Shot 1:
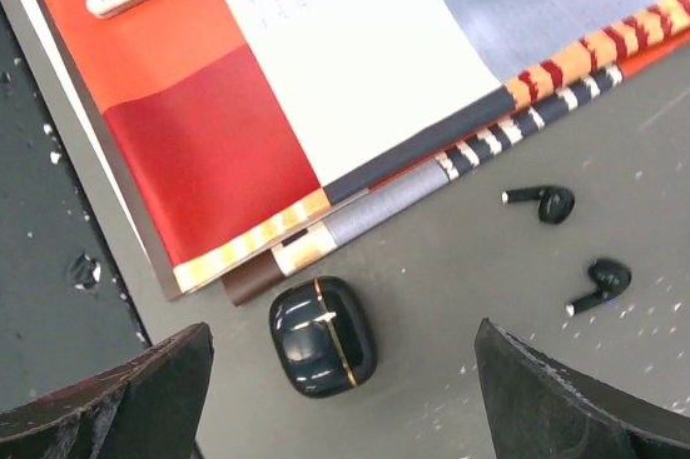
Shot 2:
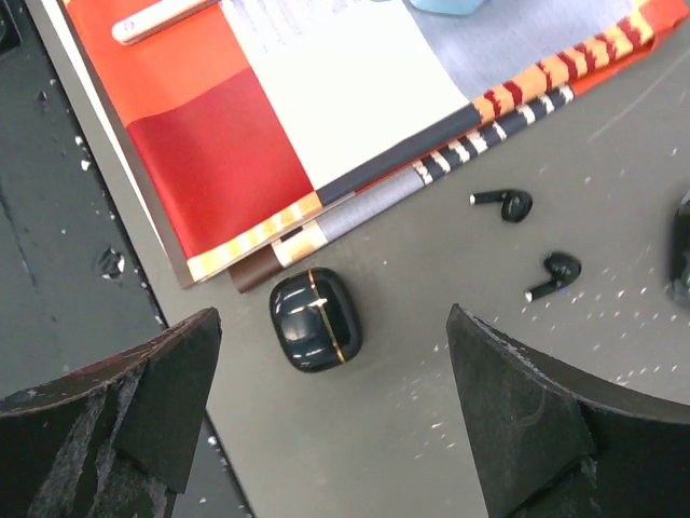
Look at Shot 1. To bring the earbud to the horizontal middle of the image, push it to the left.
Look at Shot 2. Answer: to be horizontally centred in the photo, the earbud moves left.
